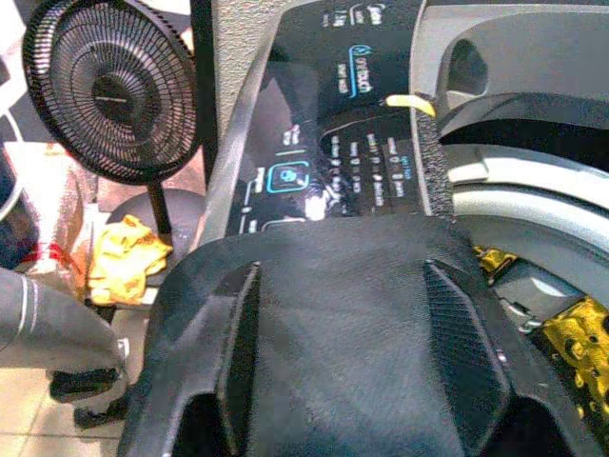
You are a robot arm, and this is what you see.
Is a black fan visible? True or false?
True.
